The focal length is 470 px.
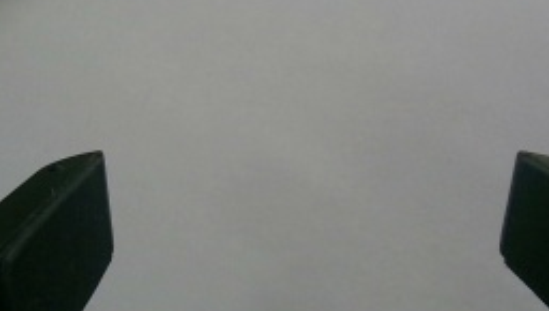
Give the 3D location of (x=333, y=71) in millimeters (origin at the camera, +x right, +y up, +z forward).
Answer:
(34, 49, 272)

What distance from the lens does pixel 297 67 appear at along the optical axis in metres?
0.279

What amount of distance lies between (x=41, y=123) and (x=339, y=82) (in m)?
0.187

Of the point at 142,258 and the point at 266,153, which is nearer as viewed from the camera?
the point at 142,258

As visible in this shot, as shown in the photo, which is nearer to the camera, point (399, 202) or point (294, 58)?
point (399, 202)

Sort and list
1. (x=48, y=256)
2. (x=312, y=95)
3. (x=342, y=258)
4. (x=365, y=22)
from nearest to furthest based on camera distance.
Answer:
(x=48, y=256) → (x=342, y=258) → (x=312, y=95) → (x=365, y=22)

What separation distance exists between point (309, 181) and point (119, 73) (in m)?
0.152

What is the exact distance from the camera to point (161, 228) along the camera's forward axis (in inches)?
9.29

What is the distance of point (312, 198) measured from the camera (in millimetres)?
230

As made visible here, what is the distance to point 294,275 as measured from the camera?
0.692 feet

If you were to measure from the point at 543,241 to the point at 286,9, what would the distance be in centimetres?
25.2

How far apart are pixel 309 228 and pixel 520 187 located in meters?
0.136

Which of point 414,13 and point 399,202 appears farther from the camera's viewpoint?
point 414,13

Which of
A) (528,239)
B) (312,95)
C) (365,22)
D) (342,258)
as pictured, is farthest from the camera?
(365,22)

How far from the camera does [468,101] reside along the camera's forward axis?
0.244 m

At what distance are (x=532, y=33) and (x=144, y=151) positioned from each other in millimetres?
228

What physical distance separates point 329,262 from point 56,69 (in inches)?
9.06

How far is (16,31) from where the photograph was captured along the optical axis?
1.143 ft

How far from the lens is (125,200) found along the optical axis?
249mm

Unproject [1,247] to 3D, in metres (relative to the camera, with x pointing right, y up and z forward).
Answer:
(-0.037, -0.012, 0.062)

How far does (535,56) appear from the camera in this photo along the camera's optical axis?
25.3cm

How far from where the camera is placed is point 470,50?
0.263m

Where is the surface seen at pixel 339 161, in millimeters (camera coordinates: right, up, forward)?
(33, -3, 239)
